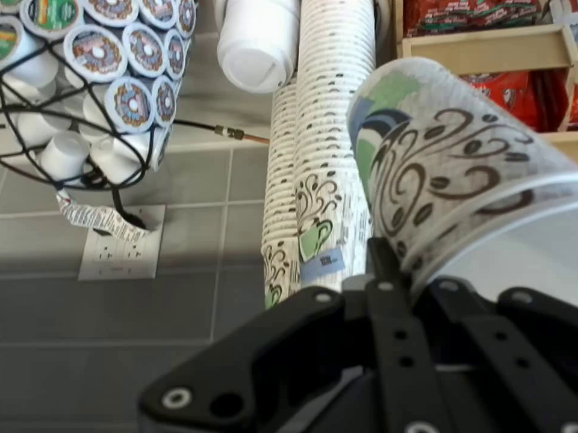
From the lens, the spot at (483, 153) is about 0.137 m away.
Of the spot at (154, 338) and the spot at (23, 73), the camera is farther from the spot at (154, 338).
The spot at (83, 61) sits 0.389 m from the camera.
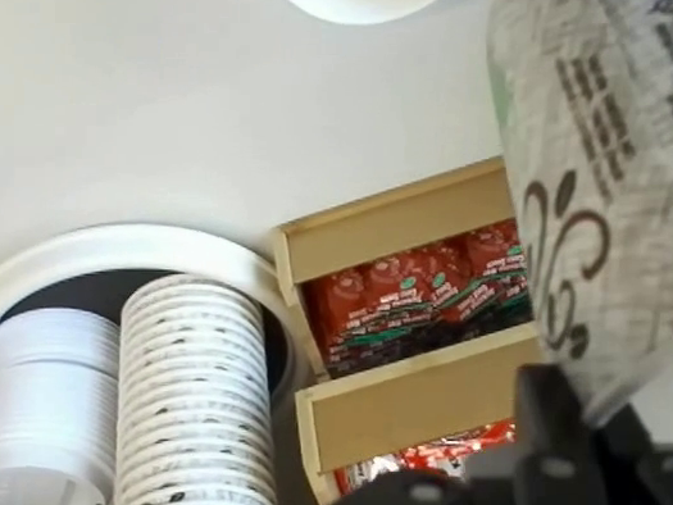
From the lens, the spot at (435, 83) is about 0.541 m away.
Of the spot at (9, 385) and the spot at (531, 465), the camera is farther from the spot at (9, 385).
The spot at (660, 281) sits 0.139 m from the camera.
